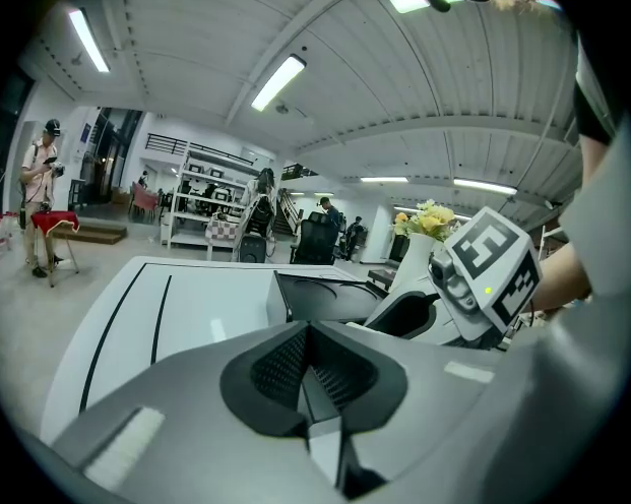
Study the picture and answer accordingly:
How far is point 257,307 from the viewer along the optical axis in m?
0.284

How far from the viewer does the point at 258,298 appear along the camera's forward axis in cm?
31.9

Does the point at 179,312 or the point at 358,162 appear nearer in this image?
the point at 179,312

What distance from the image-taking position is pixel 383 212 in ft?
15.810

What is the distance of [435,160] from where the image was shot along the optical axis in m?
2.379

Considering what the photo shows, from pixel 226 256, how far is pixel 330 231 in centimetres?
203.7

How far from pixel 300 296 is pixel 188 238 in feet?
11.092

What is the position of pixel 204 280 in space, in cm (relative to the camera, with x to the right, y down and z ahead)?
(-25.8, 7.0, 30.8)

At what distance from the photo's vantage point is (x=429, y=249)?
0.389 meters

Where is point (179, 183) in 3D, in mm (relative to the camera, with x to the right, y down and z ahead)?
(-2490, -1254, 2078)

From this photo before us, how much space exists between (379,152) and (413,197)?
2.662m

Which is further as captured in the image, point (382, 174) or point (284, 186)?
point (284, 186)

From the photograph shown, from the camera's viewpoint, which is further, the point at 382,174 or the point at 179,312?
the point at 382,174

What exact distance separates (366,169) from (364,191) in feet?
3.379

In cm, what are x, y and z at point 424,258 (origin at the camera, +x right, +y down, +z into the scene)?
(31.7, 2.1, 39.6)

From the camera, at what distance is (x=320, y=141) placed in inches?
120.48

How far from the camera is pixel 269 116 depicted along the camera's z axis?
234.6 cm

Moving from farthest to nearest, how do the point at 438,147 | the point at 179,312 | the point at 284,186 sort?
1. the point at 284,186
2. the point at 438,147
3. the point at 179,312

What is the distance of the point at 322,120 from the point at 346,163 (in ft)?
5.626

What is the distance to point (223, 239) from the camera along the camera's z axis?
65.02 inches

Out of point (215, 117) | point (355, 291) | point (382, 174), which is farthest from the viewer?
point (382, 174)

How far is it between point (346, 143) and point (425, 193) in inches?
122.96

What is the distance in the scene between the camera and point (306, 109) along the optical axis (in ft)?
6.682
